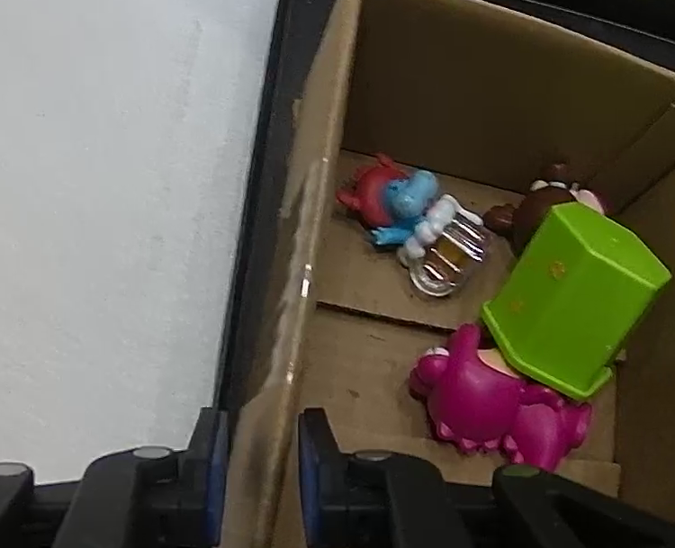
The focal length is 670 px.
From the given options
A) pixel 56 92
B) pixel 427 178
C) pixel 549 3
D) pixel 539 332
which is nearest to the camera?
pixel 539 332

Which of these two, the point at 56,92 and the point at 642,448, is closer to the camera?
the point at 642,448

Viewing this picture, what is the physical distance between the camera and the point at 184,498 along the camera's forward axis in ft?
0.319

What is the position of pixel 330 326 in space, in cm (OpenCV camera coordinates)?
(-0.2, 1.8, 23.8)

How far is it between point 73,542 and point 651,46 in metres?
0.369

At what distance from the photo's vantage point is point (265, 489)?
0.129m

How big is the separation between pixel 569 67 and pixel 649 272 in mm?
70

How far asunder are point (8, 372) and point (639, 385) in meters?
0.231

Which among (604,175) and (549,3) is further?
(549,3)

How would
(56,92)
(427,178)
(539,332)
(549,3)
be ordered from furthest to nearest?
(549,3) > (56,92) > (427,178) > (539,332)

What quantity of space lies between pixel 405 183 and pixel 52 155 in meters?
0.141

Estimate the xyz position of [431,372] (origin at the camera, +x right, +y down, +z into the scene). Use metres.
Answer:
(0.031, 0.032, 0.218)

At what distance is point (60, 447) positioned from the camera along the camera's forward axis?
0.685ft

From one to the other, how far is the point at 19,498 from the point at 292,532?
0.136 meters

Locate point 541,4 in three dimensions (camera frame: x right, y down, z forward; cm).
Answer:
(11.1, -14.1, 32.5)

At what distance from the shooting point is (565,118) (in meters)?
0.225

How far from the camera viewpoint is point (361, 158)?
26.1cm

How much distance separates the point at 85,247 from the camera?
0.781 feet

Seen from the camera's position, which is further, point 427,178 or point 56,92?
point 56,92

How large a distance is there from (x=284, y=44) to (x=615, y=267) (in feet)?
0.575

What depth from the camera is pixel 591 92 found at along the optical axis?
211 millimetres

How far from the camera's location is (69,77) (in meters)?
0.267

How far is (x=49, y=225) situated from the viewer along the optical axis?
239mm
